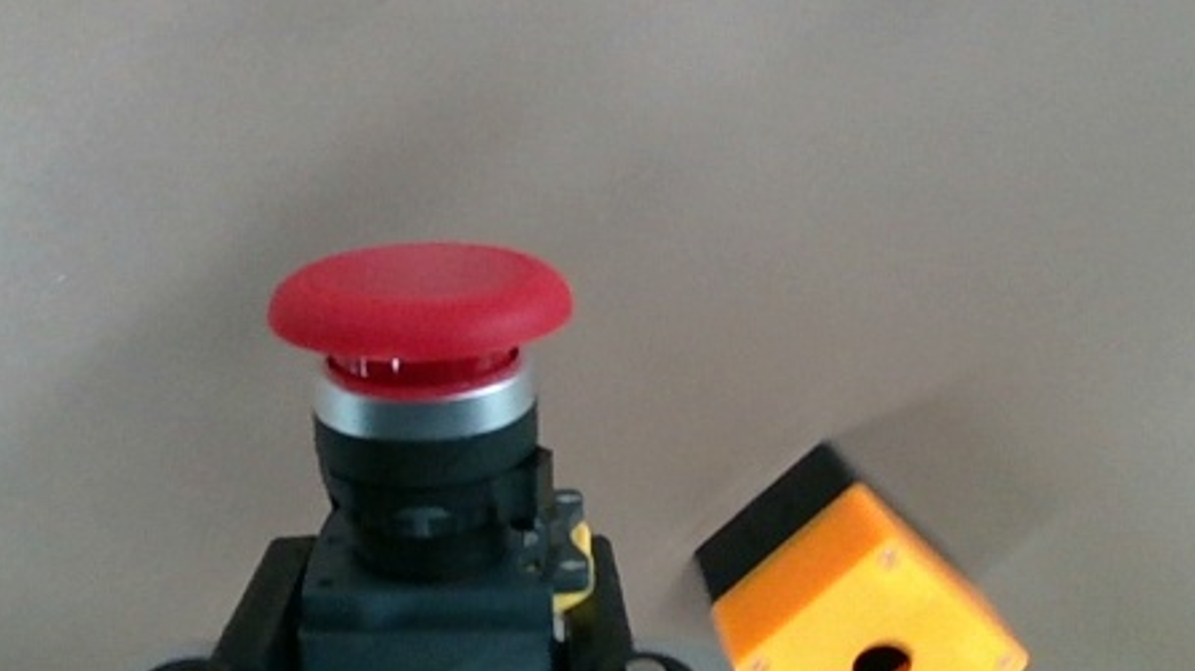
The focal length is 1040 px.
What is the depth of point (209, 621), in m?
0.404
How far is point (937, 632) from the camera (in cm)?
34.8
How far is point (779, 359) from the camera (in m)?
0.383
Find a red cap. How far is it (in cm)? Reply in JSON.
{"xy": [407, 316], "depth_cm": 12.9}
